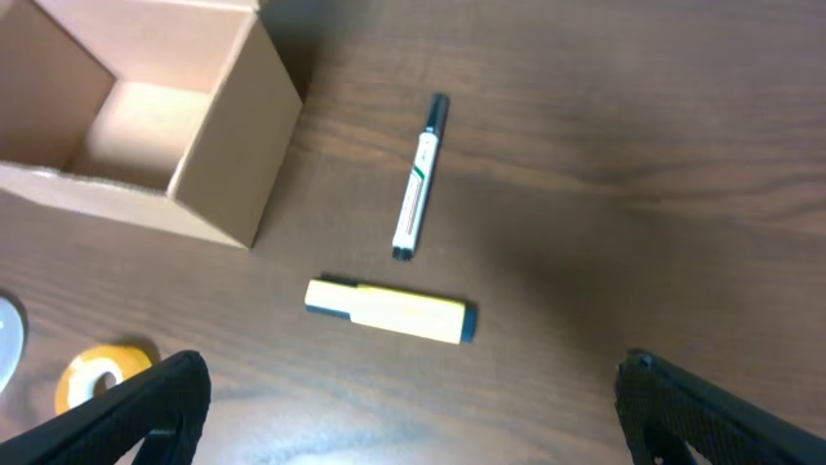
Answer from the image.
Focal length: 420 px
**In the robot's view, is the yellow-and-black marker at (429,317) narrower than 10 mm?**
nope

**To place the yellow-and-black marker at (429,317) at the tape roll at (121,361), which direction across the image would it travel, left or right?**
left

